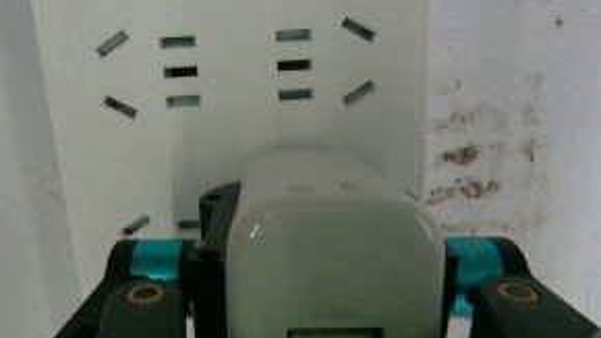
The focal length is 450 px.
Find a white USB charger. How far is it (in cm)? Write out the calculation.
Pixel: (330, 297)
Edge pixels: (226, 294), (442, 294)
Span in pixels = 442 − 226 = 216 px
Real span ≈ 3.0 cm
Distance = focal length × real span / span in pixels = 450 × 3.0 / 216 = 6.2 cm
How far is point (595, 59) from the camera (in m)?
0.129
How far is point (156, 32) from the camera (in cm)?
9.8
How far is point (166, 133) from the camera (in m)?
0.103
